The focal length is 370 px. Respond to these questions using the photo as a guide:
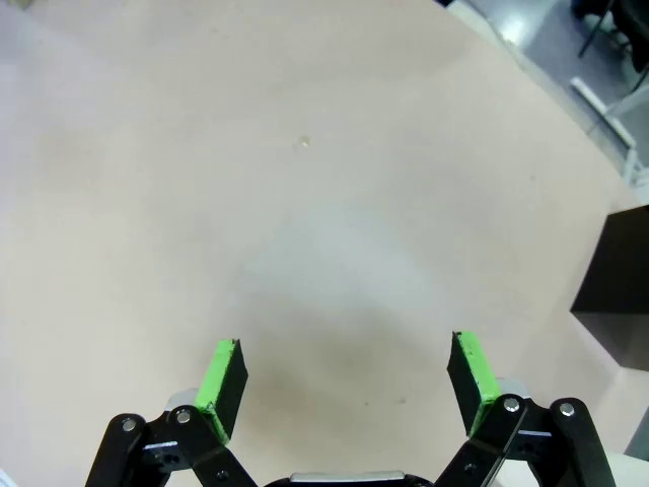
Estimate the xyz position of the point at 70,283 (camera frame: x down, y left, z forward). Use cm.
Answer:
(2.4, 18.8, 22.6)

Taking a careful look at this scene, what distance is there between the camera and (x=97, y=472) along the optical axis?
0.069 metres

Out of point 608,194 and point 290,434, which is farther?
point 608,194

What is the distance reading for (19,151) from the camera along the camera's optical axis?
0.227 meters

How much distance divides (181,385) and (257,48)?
0.844 ft

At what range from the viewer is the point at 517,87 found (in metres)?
0.284

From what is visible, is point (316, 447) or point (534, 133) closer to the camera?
point (316, 447)

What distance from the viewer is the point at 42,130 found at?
23.1 cm

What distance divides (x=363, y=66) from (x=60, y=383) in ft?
1.123

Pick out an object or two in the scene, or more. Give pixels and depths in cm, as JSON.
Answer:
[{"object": "black box", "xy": [618, 283], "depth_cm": 22.7}]

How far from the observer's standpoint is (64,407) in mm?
216

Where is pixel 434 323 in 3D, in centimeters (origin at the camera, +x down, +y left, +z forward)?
(5.2, -7.8, 25.4)

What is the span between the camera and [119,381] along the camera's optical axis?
22.4 centimetres

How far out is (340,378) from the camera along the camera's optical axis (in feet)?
0.797

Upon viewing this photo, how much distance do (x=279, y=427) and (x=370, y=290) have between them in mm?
115

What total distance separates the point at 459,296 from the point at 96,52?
36.0cm

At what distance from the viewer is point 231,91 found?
0.826ft
